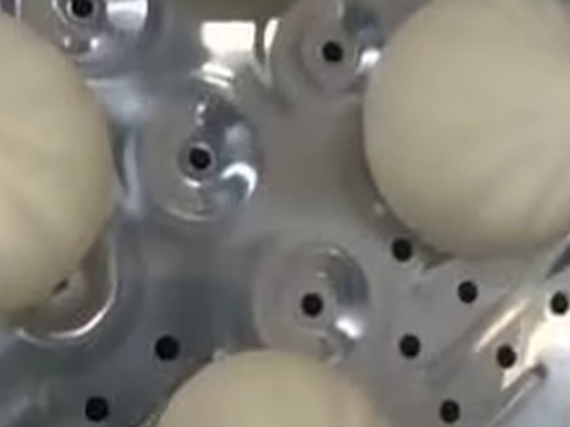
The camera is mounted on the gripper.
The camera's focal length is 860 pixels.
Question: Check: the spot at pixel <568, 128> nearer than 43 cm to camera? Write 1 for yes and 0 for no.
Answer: 1

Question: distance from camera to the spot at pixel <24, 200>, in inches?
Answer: The spot at pixel <24, 200> sits about 7.2 in away.

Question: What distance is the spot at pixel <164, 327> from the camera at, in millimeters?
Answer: Looks like 229 mm.

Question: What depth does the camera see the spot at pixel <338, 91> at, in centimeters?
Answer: Approximately 25.0 cm.

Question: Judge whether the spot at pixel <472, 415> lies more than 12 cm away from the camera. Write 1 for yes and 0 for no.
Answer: 1

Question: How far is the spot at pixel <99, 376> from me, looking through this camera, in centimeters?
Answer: 22.2 cm, roughly.

